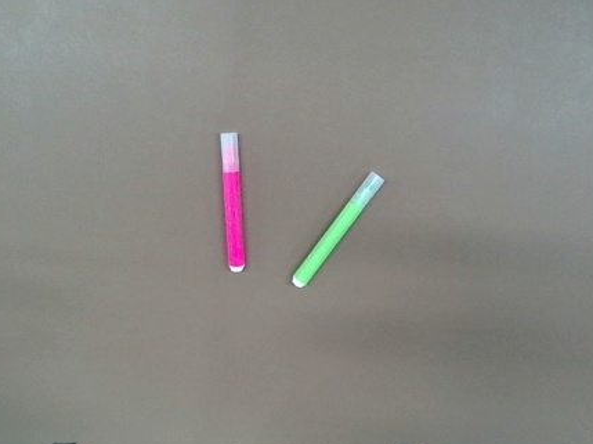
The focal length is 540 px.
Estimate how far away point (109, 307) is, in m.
0.545
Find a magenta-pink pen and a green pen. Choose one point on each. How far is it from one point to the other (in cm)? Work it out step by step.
Magenta-pink pen: pixel (228, 139), depth ≈ 49.5 cm
Green pen: pixel (346, 219), depth ≈ 51.4 cm
Difference across the image ≈ 13.3 cm
Depth difference = 51.4 - 49.5 = 1.9 cm
Straight-line distance = sqrt(difference across the image^2 + depth difference^2) = sqrt(13.3^2 + 1.9^2) = 13.4 cm
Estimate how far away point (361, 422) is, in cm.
59.1
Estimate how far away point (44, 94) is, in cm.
48.5
